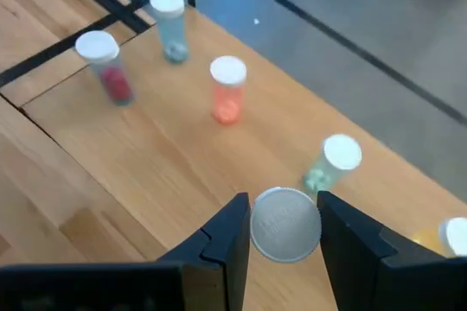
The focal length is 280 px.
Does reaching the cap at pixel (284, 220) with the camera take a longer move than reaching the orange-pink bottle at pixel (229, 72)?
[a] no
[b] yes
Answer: a
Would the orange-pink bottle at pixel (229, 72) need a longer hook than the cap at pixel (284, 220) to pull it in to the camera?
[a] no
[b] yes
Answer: b
